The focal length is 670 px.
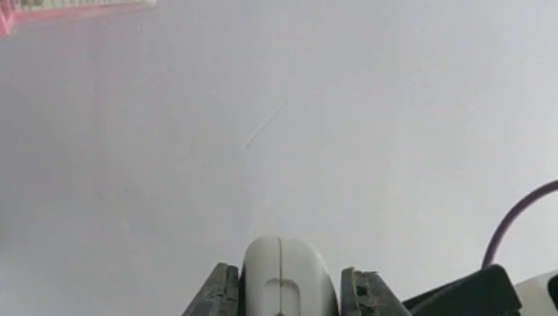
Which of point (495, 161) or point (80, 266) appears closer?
point (80, 266)

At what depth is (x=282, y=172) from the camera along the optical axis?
0.842 metres

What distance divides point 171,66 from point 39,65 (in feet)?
0.487

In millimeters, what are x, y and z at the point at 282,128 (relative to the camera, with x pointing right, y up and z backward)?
(5, 36, -835)

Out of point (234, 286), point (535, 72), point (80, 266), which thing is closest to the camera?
point (234, 286)

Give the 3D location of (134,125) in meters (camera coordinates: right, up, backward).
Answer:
(-0.171, 0.038, -0.806)

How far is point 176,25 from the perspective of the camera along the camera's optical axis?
2.621ft

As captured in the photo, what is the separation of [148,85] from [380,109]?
290 mm

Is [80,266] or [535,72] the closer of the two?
[80,266]

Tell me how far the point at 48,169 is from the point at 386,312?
29.33 inches

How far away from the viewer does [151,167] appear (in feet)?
2.676

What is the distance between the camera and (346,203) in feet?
2.824

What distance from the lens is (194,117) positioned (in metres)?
0.817

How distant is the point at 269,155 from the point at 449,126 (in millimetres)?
241

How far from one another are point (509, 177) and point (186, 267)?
44.9 cm

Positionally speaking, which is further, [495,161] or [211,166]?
[495,161]

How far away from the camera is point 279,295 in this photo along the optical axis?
0.125m

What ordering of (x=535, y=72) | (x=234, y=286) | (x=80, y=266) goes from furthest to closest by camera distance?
1. (x=535, y=72)
2. (x=80, y=266)
3. (x=234, y=286)

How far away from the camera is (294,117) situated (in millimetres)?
835

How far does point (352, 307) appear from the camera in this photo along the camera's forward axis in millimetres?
115

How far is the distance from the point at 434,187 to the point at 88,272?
0.456 meters

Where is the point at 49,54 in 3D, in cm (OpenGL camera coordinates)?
(-26.1, 11.7, -78.0)

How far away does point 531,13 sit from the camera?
86.4cm
